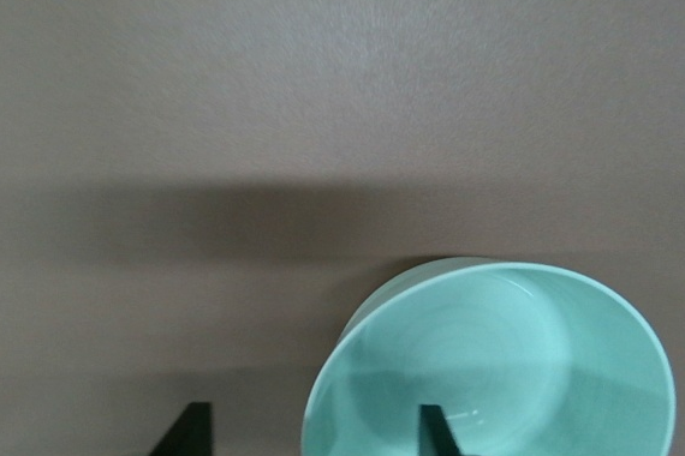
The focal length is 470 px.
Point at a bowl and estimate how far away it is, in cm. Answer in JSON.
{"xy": [498, 397], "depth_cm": 19.9}
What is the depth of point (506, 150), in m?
0.171
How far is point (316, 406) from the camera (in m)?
0.153
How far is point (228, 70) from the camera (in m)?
0.159
